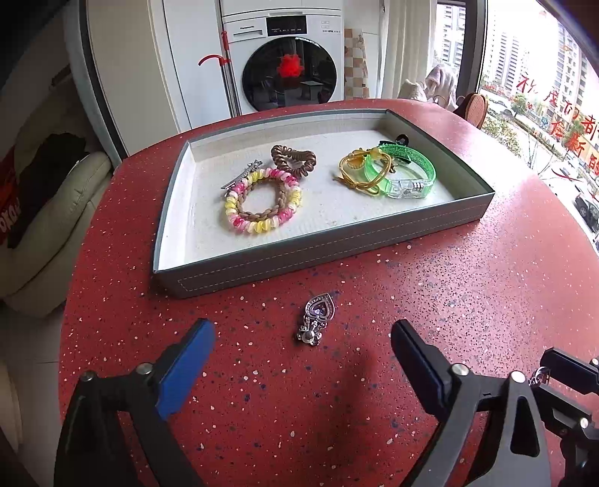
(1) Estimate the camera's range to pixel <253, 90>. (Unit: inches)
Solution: The depth is 36.1 in.
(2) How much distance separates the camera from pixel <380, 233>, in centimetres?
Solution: Roughly 15.0 cm from the viewpoint.
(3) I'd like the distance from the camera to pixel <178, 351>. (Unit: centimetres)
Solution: Maybe 7.7 cm.
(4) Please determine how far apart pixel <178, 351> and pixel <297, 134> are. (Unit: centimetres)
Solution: Looks like 28.9 cm.
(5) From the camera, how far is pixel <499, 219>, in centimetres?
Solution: Approximately 18.4 cm.
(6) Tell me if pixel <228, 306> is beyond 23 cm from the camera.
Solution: No.
